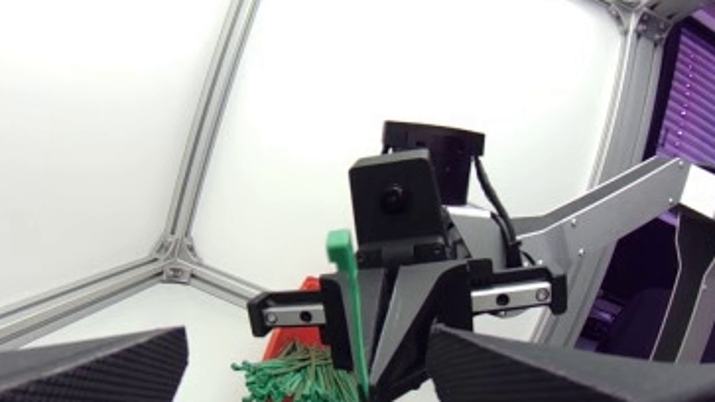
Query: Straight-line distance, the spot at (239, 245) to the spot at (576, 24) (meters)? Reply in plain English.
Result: Straight-line distance, the spot at (239, 245) to the spot at (576, 24): 0.757 meters.
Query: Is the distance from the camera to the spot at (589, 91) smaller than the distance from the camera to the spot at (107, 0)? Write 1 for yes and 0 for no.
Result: 0
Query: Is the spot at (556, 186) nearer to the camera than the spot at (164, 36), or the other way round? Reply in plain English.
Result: Looking at the spot at (164, 36) and the spot at (556, 186), what sits nearer the lens is the spot at (164, 36).
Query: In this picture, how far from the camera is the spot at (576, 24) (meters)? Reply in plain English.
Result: The spot at (576, 24) has a depth from the camera of 0.705 meters.
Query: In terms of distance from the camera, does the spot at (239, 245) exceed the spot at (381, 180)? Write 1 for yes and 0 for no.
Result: 1
